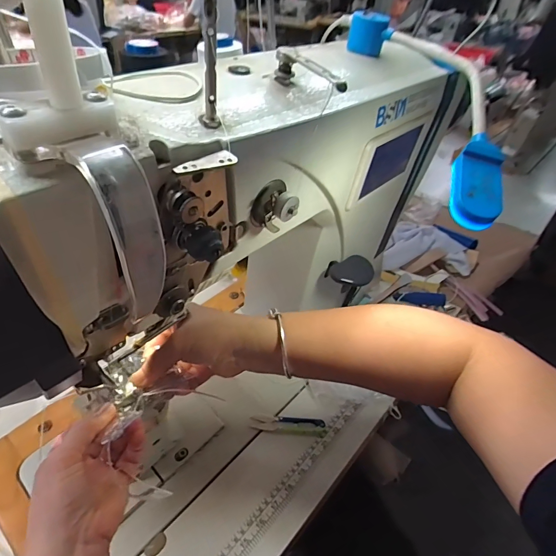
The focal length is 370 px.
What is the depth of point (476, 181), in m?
0.232
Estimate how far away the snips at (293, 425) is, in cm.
52.1
